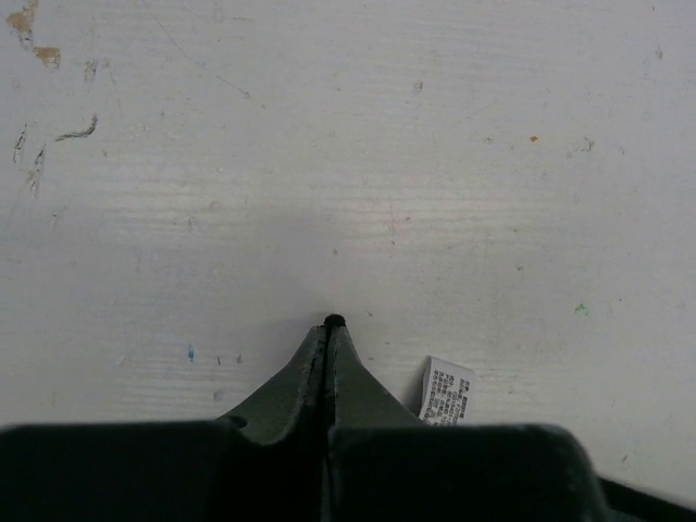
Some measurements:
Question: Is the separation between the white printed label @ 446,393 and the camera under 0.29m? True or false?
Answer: true

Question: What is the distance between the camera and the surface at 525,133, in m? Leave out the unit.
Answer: 0.170

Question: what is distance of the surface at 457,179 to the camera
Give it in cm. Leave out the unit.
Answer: 16.8

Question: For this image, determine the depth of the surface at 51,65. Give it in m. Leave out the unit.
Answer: 0.149

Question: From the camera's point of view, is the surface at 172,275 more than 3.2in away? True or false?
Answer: true

